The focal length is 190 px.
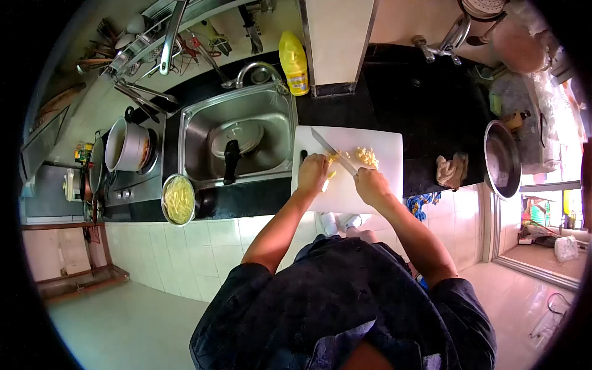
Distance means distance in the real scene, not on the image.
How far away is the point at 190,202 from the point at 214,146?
280 millimetres

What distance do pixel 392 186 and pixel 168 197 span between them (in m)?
0.802

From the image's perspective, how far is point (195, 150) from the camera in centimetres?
76.0

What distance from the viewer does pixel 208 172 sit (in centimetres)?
80.3

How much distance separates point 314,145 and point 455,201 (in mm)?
1289

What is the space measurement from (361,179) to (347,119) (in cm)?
31.4

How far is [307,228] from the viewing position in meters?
1.268

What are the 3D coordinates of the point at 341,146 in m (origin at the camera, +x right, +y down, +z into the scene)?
(0.107, -0.121, 0.588)

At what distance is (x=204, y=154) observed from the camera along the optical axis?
0.786 m

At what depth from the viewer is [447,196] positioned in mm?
1167

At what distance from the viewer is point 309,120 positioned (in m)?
0.672

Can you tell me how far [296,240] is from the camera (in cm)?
106.4

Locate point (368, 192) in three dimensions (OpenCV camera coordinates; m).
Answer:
(0.138, 0.017, 0.413)

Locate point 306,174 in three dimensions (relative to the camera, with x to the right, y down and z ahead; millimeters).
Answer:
(-4, -28, 497)

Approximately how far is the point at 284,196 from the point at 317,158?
0.556 feet

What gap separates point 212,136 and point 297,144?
1.545 ft

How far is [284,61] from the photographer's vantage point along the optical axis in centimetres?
44.6

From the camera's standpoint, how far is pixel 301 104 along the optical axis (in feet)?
2.111
